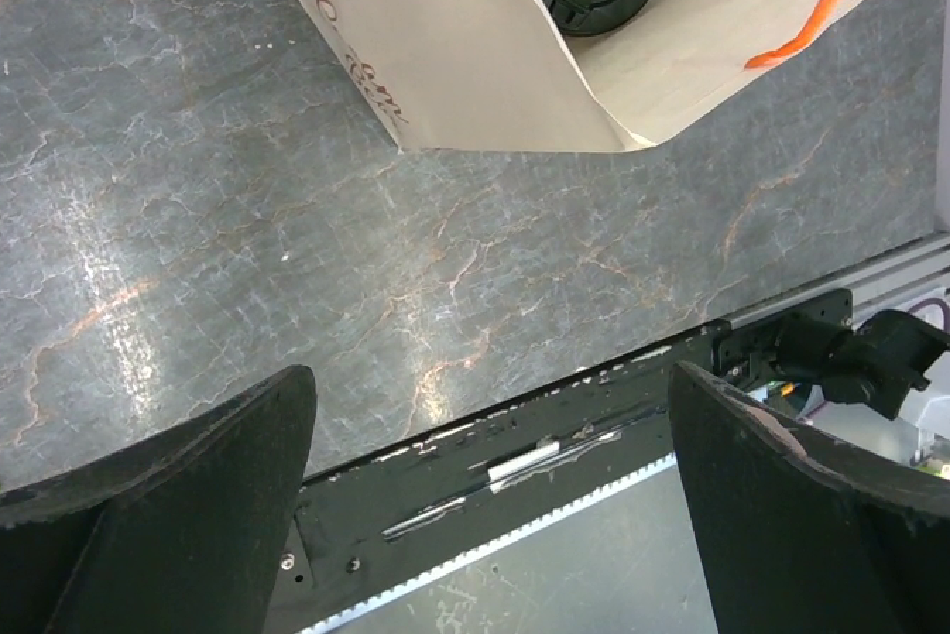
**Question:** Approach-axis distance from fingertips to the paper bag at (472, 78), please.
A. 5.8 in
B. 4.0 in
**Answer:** A

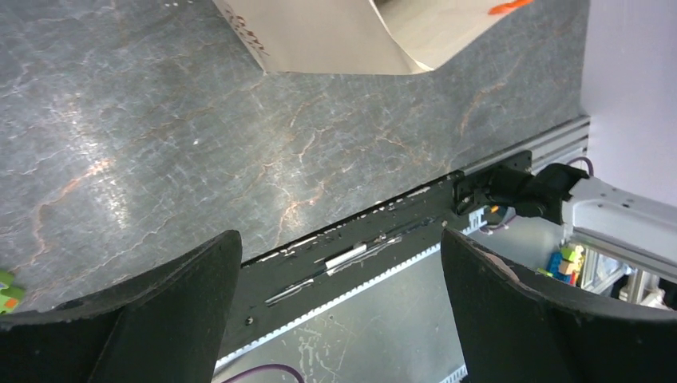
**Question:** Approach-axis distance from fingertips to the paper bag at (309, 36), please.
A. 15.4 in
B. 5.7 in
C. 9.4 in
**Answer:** B

